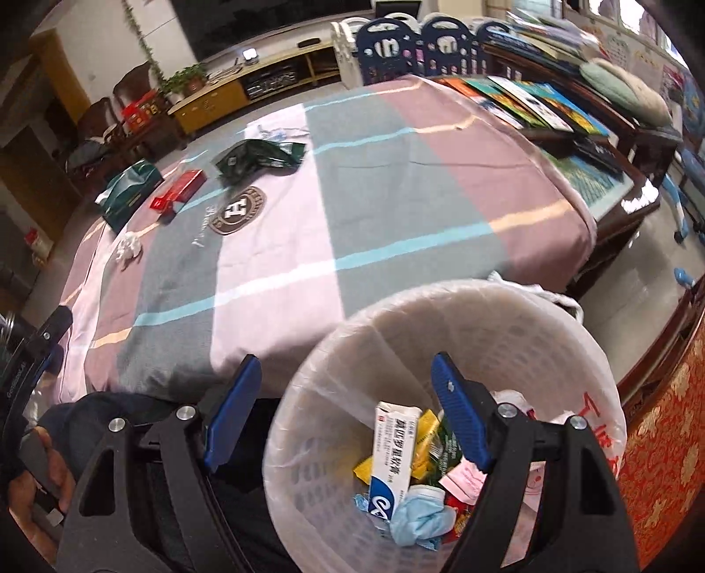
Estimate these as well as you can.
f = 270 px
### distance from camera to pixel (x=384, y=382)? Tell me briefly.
Looks like 24.5 centimetres.

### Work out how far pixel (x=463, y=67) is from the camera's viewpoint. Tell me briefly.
Somewhere near 115.2 centimetres.

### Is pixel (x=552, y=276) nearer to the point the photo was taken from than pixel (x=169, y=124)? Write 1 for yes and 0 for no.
1

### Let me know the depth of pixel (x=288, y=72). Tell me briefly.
Approximately 168.4 centimetres.

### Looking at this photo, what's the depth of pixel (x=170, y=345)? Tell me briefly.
Approximately 23.6 centimetres.

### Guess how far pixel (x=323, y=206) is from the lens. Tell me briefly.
29.0 centimetres from the camera.

